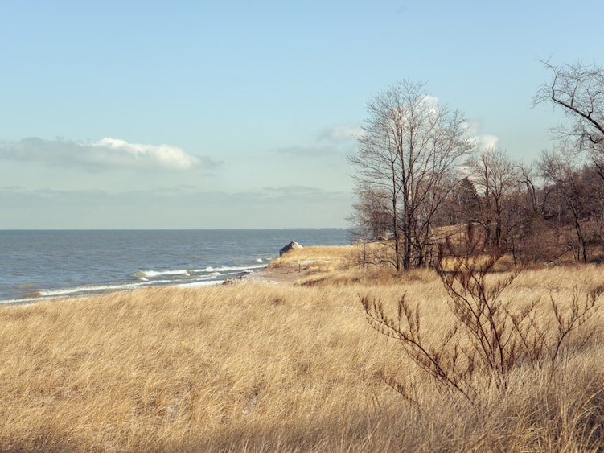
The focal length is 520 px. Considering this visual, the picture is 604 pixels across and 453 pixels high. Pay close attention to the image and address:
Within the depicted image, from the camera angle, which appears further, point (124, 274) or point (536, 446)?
point (124, 274)

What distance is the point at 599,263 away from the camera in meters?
25.4

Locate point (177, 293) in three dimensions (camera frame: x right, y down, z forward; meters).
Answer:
(-3.87, 2.07, 16.04)

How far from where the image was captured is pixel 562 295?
14590mm

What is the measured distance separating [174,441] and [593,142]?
26.7 m

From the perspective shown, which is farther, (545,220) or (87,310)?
(545,220)

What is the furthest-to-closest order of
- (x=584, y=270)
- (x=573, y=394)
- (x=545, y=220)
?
(x=545, y=220) > (x=584, y=270) > (x=573, y=394)

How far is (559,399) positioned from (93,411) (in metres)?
4.95

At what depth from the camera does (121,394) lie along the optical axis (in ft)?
22.7

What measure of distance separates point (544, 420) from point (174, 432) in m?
3.48

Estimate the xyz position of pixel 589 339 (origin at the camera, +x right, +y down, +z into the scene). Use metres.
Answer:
(4.51, 1.77, 8.53)

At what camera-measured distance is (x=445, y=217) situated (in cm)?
2448

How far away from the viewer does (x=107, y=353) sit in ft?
28.9

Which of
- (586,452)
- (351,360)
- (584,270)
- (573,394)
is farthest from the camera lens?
(584,270)

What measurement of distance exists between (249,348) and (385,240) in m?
16.9

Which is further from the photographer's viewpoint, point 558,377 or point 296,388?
point 296,388

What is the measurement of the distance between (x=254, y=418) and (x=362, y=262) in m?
27.3

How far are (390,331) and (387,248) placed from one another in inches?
641

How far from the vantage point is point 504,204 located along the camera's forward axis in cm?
3142

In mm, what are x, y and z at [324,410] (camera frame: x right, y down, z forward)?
(242, 2024, 5783)

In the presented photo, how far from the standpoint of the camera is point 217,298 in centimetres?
1527

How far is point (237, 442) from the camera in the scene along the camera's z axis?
4509mm

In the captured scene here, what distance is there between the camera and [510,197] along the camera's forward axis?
34.1 metres
